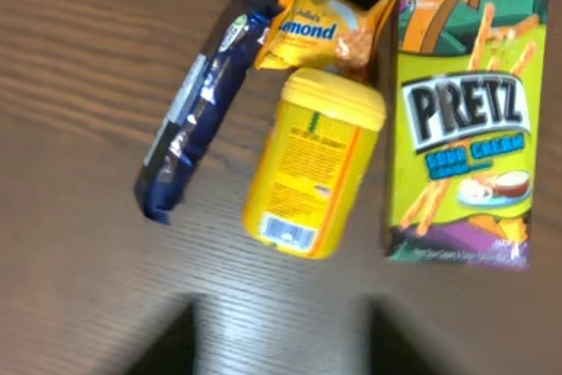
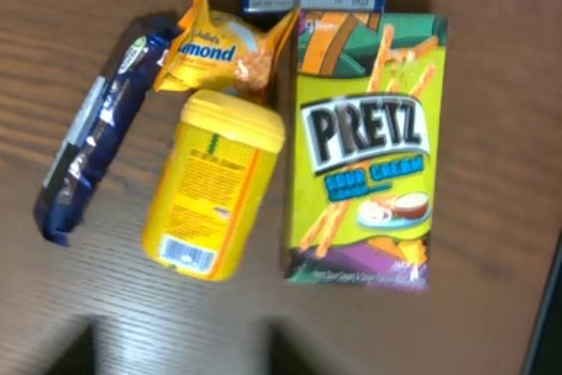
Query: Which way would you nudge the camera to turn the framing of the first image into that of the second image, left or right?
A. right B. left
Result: A
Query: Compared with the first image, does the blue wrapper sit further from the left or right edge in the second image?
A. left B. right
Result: B
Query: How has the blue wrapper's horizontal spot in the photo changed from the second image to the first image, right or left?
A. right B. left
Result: A
